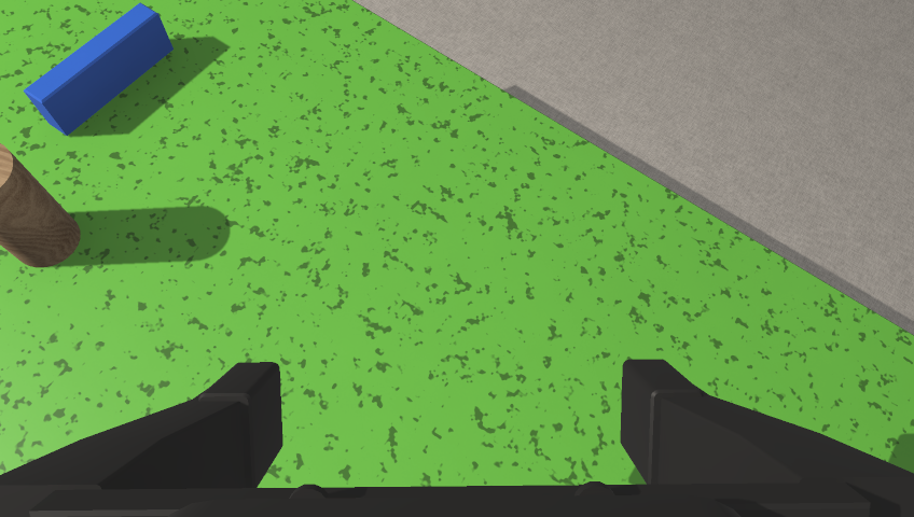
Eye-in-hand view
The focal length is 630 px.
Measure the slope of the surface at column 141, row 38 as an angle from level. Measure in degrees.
90
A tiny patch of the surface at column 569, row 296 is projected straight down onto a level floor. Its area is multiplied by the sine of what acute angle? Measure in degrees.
90
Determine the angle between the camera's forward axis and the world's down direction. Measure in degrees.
26
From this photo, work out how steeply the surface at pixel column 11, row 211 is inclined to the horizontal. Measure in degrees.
90
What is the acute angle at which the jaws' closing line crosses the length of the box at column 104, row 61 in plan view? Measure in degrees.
56
